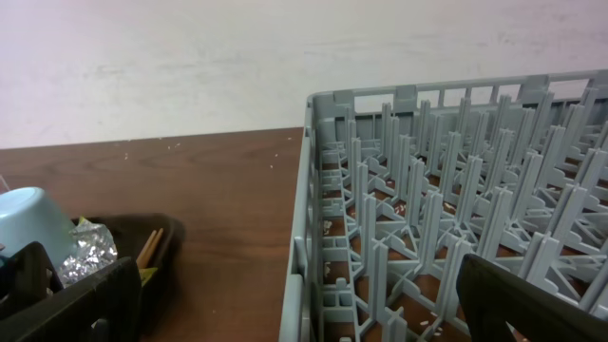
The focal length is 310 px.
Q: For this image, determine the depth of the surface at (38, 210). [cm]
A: 29.9 cm
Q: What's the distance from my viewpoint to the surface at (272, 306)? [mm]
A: 274 mm
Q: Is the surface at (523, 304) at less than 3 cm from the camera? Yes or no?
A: No
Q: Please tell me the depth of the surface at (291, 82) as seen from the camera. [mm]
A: 575 mm
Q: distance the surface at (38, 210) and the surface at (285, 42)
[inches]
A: 16.8 in
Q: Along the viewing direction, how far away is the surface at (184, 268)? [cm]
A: 32.5 cm
